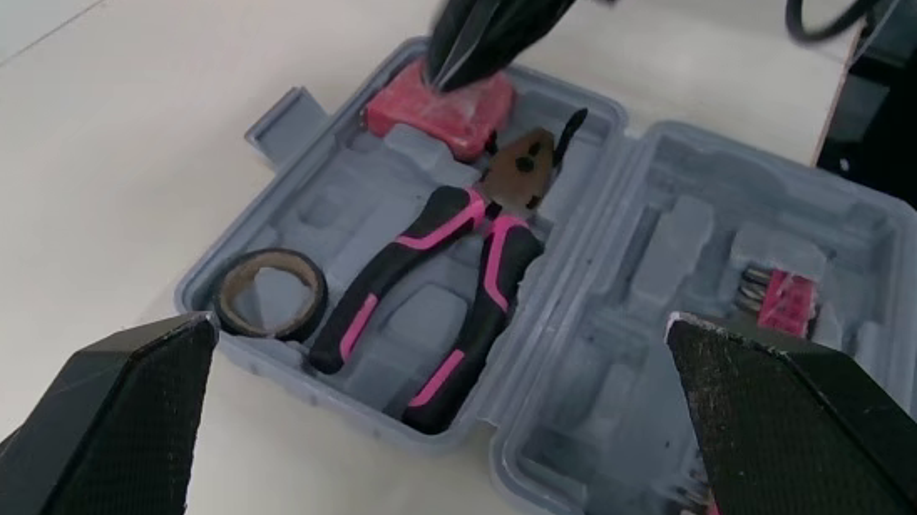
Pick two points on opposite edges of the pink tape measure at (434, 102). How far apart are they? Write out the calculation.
Actual span ≈ 6.0 cm
Opposite edges: (384, 87), (504, 124)
Span in the image = √((504 − 384)² + (124 − 87)²) = 126 px
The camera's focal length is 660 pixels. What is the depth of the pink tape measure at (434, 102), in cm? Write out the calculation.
Distance = focal length × actual span / span in the image = 660 × 6.0 / 126 = 31.4 cm
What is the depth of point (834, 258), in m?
0.280
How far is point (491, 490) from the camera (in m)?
0.223
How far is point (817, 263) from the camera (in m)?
0.263
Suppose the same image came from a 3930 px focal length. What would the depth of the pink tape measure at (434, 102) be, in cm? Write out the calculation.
Distance = focal length × actual span / span in the image = 3930 × 6.0 / 126 = 187.1 cm
